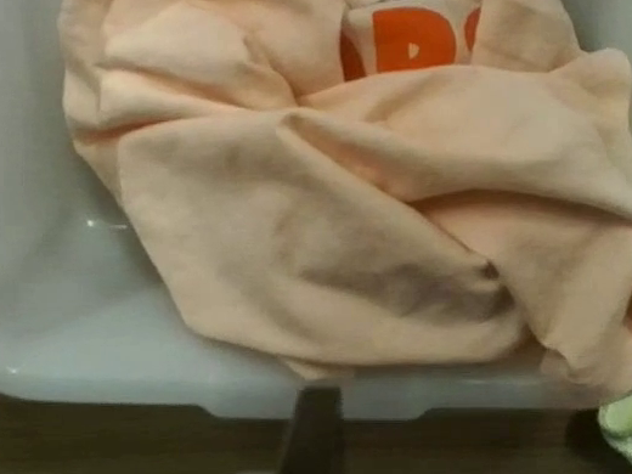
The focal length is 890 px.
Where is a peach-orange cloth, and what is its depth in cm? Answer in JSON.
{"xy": [366, 167], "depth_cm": 28.8}
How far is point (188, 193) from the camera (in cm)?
31.5
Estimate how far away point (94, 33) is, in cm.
32.0
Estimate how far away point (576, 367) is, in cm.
30.3
